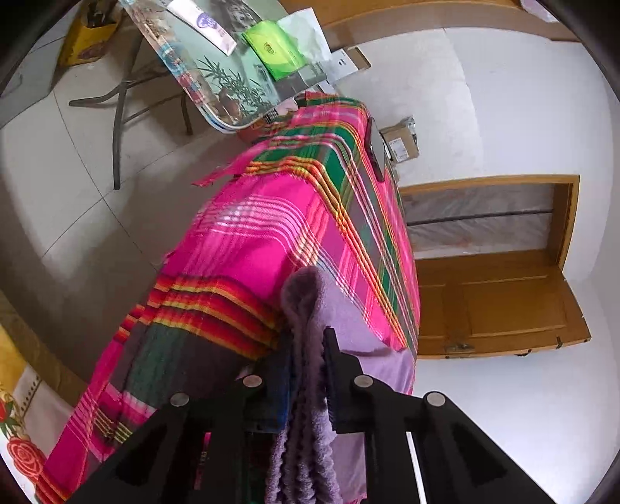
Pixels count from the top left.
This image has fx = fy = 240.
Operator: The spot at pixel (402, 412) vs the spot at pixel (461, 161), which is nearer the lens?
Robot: That's the spot at pixel (402, 412).
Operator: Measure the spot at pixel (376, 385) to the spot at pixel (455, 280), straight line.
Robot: About 75.7 inches apart.
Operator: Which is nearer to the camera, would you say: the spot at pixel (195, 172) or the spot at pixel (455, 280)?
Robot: the spot at pixel (195, 172)
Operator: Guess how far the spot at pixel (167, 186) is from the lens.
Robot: Close to 27.4 inches.
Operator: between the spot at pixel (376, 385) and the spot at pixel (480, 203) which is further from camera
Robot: The farther one is the spot at pixel (480, 203).
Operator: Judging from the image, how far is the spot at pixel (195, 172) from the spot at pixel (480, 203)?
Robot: Around 74.5 inches, point to point.
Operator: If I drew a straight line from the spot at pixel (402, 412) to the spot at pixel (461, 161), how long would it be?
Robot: Estimated: 60.6 inches.
